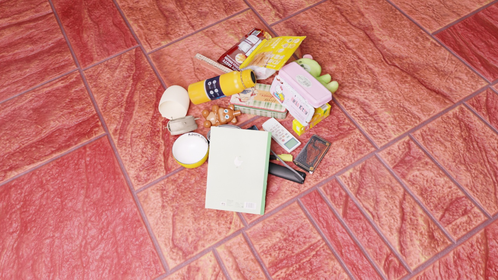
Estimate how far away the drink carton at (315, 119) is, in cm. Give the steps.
Endpoints: (293, 130), (330, 105)
Real span ≈ 14.9 cm
Span in the image = √((330 − 293)² + (130 − 105)²) = 45 px
Focal length ≈ 360 px
Distance from the camera = focal length × real span / span in the image = 360 × 14.9 / 45 = 119.2 cm
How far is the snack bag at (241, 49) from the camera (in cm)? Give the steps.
Endpoints: (226, 66), (263, 29)
Real span ≈ 19.9 cm
Span in the image = √((263 − 226)² + (66 − 29)²) = 52 px
Distance from the camera = focal length × real span / span in the image = 360 × 19.9 / 52 = 137.8 cm
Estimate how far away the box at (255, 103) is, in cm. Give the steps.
Endpoints: (229, 101), (287, 109)
Real span ≈ 20.4 cm
Span in the image = √((287 − 229)² + (109 − 101)²) = 59 px
Distance from the camera = focal length × real span / span in the image = 360 × 20.4 / 59 = 124.5 cm
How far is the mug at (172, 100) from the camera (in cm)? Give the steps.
Endpoints: (174, 85), (174, 119)
Real span ≈ 12.0 cm
Span in the image = 119 − 85 = 34 px
Distance from the camera = focal length × real span / span in the image = 360 × 12.0 / 34 = 127.1 cm
